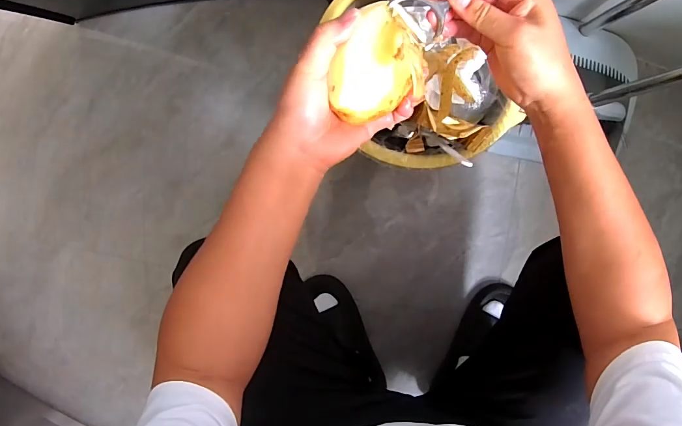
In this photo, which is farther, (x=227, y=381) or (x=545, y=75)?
(x=227, y=381)

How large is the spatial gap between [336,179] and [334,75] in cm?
45.7

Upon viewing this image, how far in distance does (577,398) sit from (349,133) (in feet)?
1.167

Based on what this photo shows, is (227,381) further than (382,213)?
No

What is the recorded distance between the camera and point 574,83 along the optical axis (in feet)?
0.899

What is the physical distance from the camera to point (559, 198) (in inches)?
12.66

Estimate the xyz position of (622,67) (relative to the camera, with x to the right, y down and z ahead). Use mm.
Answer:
(489, -265, 542)

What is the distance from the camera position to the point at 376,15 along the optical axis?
29.7 centimetres

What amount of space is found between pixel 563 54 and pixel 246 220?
29.9 cm

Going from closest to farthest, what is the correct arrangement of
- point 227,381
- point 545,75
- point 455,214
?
point 545,75 → point 227,381 → point 455,214

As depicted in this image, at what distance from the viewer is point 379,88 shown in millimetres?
311

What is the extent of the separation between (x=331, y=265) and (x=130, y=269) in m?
0.515

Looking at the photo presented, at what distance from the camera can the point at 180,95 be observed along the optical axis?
0.786 metres

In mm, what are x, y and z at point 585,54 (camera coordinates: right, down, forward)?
(424, -286, 567)

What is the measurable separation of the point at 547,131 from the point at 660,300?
18.4cm

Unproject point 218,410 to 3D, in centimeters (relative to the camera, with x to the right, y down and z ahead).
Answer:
(-10.2, 16.2, 29.1)

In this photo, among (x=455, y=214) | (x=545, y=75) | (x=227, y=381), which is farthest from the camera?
(x=455, y=214)

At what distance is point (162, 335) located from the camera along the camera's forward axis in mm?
333

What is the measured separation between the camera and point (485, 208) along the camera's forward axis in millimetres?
739

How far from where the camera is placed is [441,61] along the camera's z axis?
0.436 metres

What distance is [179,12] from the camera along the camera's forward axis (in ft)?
2.486

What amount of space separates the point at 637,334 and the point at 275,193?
34.1 centimetres
